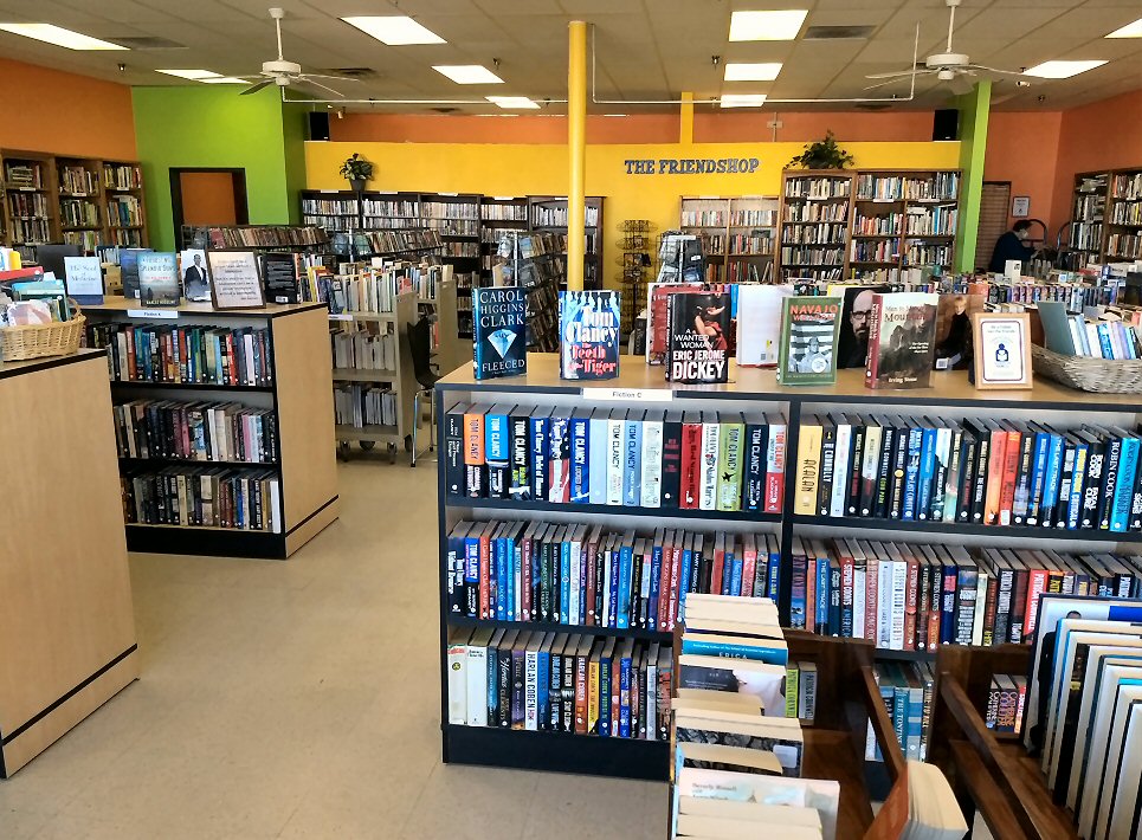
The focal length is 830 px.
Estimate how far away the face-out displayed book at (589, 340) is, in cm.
253.5
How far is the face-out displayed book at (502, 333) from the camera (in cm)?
260.9
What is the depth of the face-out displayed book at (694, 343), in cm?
247.9
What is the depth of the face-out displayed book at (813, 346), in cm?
243.0
